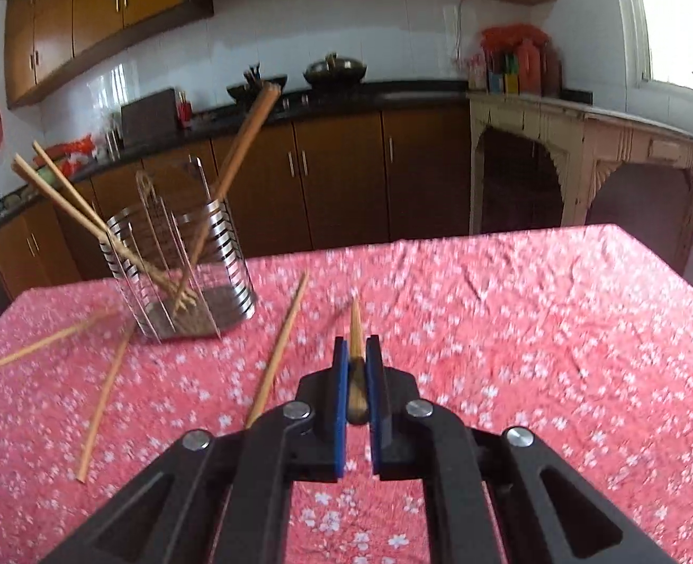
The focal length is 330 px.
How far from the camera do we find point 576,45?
42.82 inches

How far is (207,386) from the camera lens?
26.2 cm

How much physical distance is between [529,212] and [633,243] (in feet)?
2.297

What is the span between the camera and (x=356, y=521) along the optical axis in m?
0.159

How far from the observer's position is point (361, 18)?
1.415 metres

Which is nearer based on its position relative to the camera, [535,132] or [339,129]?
[535,132]

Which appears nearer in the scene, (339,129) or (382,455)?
(382,455)

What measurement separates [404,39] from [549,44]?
88.9 centimetres

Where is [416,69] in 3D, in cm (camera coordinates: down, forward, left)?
(-125.1, 159.7, -41.1)

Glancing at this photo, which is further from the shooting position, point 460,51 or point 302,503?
point 460,51

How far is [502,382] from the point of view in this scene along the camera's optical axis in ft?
0.765

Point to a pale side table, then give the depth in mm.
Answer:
[596,160], 584 mm

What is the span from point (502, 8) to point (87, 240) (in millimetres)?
2924

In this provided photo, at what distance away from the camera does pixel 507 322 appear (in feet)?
0.961

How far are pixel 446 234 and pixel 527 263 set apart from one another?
127.2 cm

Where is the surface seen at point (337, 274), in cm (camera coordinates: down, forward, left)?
(-0.9, 39.6, 1.1)

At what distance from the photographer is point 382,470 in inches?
2.67

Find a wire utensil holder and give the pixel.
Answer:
(178, 266)

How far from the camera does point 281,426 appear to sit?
72 mm
